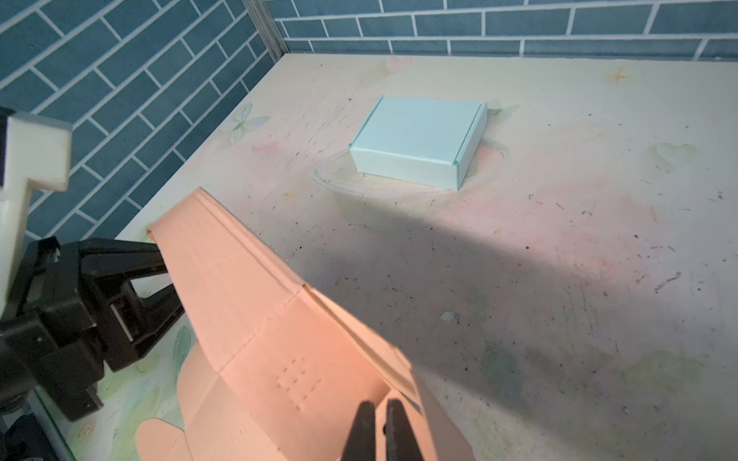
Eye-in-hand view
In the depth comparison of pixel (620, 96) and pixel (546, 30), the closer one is pixel (620, 96).
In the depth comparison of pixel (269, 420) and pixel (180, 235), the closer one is pixel (269, 420).
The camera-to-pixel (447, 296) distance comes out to 31.4 cm.
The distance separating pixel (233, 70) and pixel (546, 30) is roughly 62.9 cm.
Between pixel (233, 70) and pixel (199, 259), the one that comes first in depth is pixel (199, 259).
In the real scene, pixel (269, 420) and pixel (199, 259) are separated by 8.1 cm, point to point.
